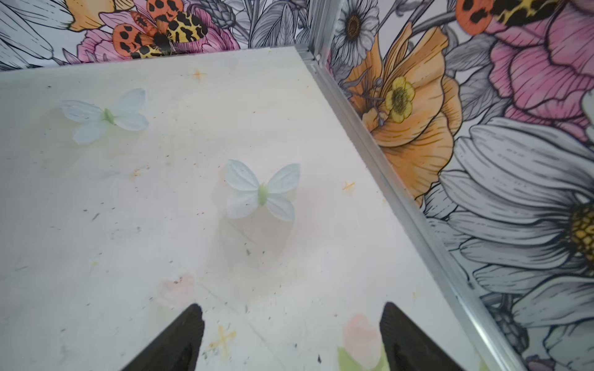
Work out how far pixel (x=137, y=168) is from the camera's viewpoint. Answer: Estimated at 10.4 in.
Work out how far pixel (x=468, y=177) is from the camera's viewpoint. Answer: Estimated at 11.0 in.
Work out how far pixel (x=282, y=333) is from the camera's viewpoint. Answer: Estimated at 8.3 in.
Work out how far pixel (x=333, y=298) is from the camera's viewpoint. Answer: Estimated at 9.1 in.
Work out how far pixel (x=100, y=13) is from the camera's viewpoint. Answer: Estimated at 12.3 in.
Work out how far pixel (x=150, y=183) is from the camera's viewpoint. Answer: Estimated at 10.2 in.
